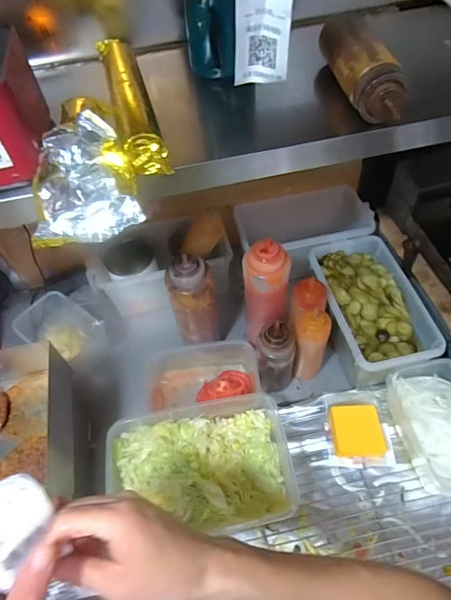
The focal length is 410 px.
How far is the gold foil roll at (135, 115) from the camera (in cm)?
49.2
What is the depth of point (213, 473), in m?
0.613
